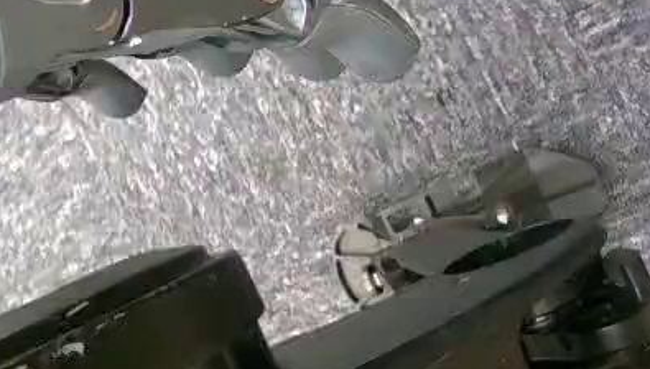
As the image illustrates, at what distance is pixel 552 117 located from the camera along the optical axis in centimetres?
36.4

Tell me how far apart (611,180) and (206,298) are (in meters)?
0.30

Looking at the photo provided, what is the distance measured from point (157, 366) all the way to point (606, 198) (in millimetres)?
301

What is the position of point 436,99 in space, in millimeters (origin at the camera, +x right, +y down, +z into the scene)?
(56, -43, 384)

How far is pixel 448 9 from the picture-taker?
1.228 feet

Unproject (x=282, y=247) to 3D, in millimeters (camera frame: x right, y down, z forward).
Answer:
(-28, 40, 439)

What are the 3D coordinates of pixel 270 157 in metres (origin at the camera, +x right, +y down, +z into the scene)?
(-0.034, -0.016, 0.430)

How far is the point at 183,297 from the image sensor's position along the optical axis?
0.10 metres

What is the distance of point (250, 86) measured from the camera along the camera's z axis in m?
0.43

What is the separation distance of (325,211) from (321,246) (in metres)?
0.02

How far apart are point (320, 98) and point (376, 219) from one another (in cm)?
7.6

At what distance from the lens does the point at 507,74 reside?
36.9 cm

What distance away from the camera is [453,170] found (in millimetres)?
388

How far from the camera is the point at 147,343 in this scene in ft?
0.32

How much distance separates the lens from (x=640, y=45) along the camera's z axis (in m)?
0.34

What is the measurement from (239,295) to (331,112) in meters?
0.30

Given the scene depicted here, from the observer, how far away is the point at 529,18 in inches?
14.18
